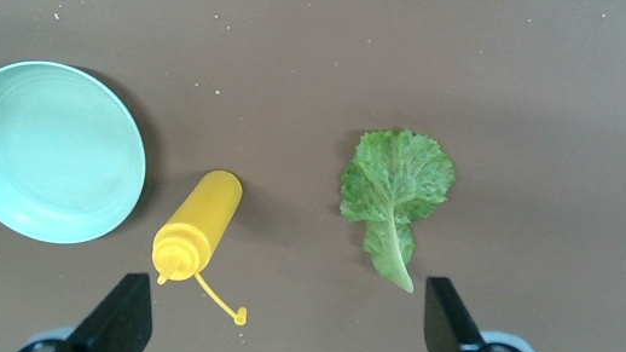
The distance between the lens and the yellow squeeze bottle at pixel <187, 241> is 35.2 centimetres.
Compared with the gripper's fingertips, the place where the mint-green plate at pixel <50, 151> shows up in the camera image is higher.
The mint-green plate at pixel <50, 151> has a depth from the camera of 50.0 centimetres.
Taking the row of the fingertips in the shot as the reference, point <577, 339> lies below it.
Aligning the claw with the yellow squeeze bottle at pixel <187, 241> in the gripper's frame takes 9.0 centimetres to the left and 5.5 centimetres down.
